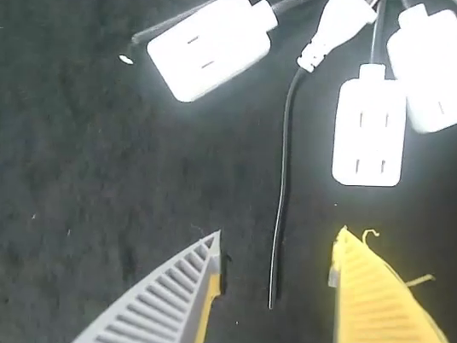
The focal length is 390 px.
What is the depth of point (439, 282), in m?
0.211
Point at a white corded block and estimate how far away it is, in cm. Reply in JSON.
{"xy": [430, 55], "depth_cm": 17.2}
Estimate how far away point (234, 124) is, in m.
0.197
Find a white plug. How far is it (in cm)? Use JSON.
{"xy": [220, 40], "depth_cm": 17.5}
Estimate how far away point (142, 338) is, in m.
0.084
